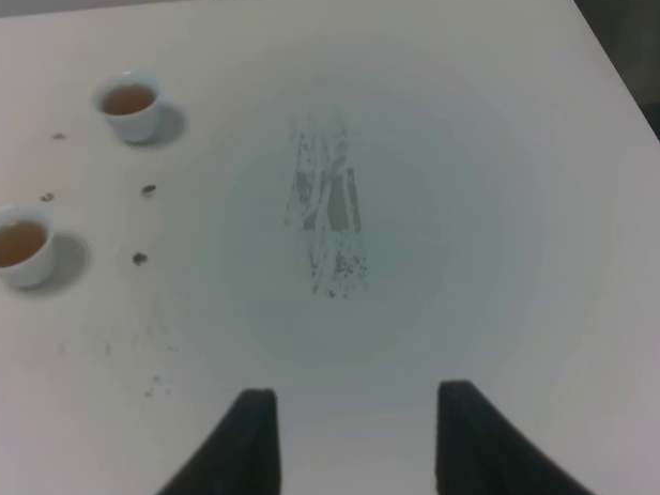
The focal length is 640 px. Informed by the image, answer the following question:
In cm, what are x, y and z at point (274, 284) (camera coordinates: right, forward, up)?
(-3.8, 43.8, -2.6)

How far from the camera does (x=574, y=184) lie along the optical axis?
1.605 feet

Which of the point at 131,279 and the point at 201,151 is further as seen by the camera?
the point at 201,151

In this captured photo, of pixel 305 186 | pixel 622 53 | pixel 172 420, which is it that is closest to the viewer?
pixel 172 420

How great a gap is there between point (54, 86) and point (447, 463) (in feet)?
1.882

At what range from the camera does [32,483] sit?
35.7 centimetres

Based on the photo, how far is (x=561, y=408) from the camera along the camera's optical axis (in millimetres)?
377

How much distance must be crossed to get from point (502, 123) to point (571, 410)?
0.828 ft

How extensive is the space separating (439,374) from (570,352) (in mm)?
83

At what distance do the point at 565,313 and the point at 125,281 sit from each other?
29.3 cm

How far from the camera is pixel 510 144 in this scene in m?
0.519

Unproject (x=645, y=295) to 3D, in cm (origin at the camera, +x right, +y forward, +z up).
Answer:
(20.5, 42.4, -3.1)

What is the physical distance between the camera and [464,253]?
17.72 inches

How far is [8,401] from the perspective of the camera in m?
0.389

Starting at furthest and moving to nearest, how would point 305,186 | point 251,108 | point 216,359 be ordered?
point 251,108
point 305,186
point 216,359

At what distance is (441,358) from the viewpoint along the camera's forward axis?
39.9 cm

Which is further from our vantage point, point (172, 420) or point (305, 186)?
point (305, 186)

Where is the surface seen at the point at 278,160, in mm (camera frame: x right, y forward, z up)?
(-41, 515, 69)

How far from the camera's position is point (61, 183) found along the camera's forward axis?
1.656 ft

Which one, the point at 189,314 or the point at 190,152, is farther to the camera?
the point at 190,152

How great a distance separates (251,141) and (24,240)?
0.619 feet

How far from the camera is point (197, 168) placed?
51.2cm
